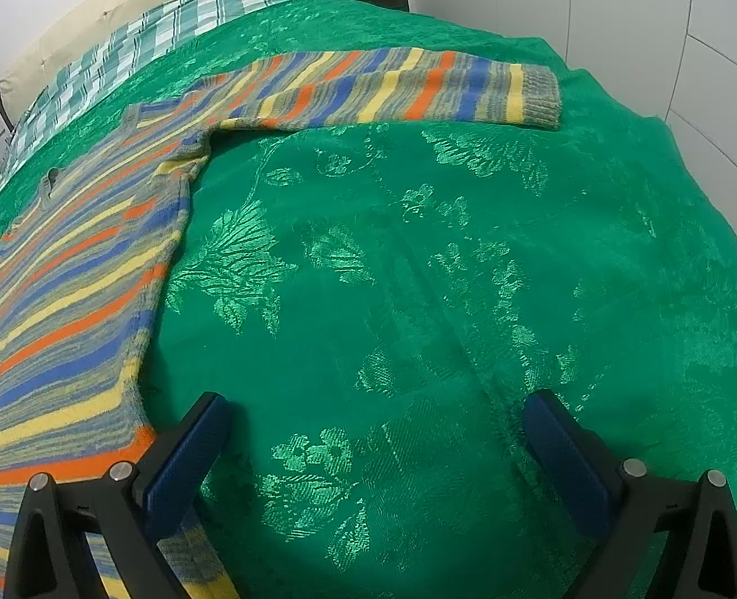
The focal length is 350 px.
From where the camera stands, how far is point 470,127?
0.15 meters

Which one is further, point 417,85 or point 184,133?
point 184,133

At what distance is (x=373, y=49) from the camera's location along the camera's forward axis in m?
0.25

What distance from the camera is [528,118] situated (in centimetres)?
15.8

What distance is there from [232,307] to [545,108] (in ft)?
0.64

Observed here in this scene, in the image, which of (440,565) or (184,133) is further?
(184,133)

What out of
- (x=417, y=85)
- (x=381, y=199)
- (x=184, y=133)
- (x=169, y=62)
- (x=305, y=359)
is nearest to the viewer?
(x=305, y=359)

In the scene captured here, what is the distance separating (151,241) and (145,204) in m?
0.04

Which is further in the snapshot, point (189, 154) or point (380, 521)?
point (189, 154)

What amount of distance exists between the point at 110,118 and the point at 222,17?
801 millimetres

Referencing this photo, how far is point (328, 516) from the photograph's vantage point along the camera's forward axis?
9.0 centimetres

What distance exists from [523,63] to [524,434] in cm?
26.2

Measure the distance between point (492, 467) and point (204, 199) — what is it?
7.57 inches

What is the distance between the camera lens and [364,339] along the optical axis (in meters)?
0.12

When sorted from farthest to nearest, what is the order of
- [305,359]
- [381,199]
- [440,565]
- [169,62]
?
[169,62]
[381,199]
[305,359]
[440,565]

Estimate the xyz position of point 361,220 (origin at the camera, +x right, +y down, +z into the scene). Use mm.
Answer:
(-3, -34, 147)

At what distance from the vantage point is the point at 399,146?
158mm

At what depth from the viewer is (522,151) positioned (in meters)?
0.14

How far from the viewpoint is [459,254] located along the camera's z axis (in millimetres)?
131

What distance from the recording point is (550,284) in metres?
0.12

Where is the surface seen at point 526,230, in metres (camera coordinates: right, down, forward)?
(0.065, -0.028, 0.130)

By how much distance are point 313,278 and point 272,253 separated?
2.5 cm

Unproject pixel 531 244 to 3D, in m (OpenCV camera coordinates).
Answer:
(0.065, -0.022, 0.127)
